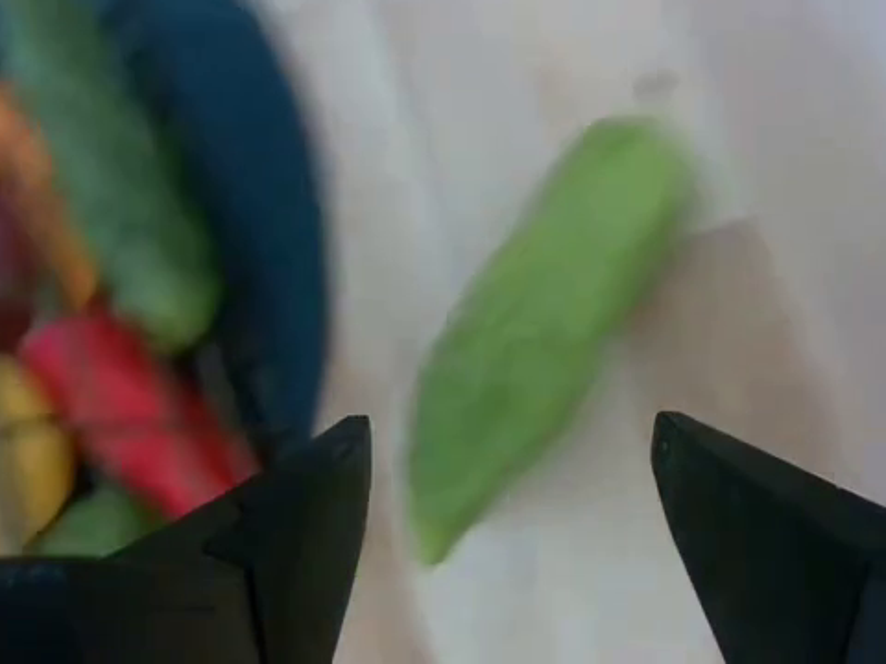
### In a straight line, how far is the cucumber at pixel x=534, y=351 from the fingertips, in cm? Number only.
4.6

